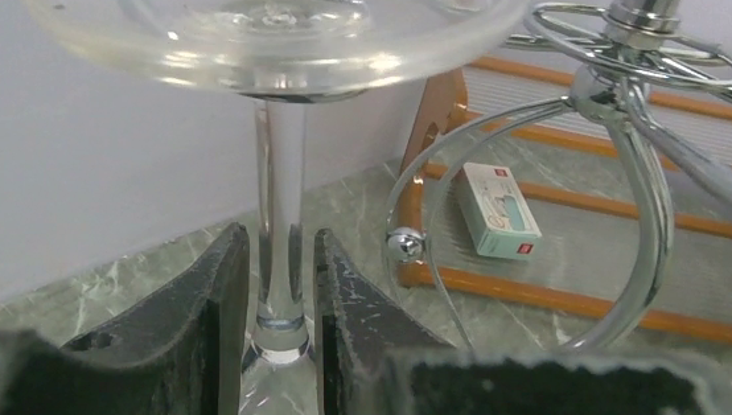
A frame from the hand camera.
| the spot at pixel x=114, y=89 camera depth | 15.2 inches |
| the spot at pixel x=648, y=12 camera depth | 5.7 inches |
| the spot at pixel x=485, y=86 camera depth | 21.5 inches |
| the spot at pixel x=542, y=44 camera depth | 6.1 inches |
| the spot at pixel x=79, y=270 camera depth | 17.7 inches |
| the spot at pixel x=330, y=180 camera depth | 24.5 inches |
